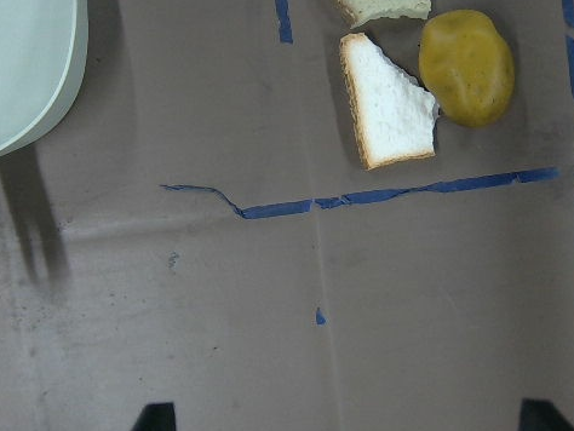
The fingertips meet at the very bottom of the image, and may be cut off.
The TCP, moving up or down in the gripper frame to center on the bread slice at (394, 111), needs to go 10.5 cm up.
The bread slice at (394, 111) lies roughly 33.0 cm from the fingertips.
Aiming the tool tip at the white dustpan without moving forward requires 25.4 cm to the left and 17.2 cm up.
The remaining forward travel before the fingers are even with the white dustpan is 30.8 cm.
